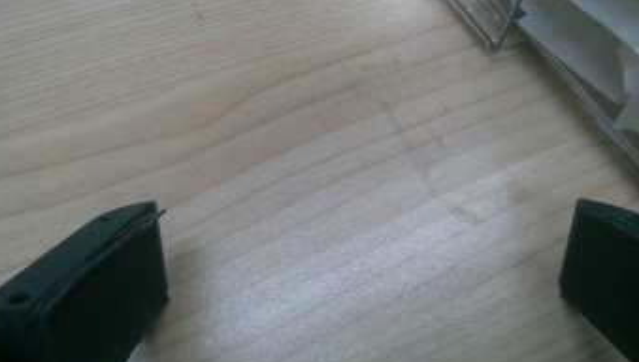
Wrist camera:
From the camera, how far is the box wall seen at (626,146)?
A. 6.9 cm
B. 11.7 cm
B. 11.7 cm

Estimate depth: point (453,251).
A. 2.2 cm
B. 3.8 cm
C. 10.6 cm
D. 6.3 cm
C. 10.6 cm

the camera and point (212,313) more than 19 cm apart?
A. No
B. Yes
A. No

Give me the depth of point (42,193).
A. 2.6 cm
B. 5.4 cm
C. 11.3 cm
C. 11.3 cm

